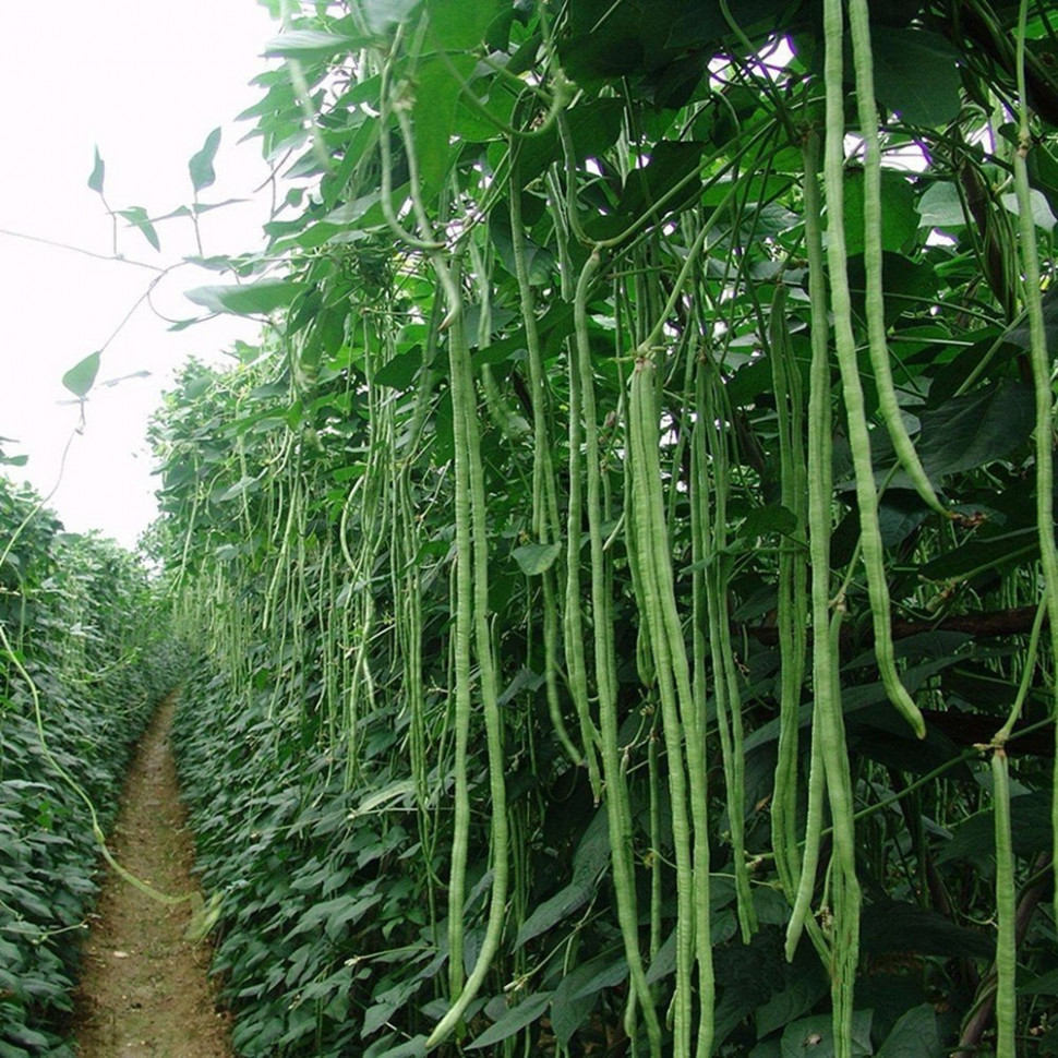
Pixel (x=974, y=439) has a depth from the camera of 116cm.
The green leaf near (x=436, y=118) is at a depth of 112cm.
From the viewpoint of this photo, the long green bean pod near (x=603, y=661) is 112cm away.
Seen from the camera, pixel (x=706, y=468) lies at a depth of 117cm.
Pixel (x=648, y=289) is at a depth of 124cm.
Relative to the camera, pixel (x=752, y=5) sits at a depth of 109cm.
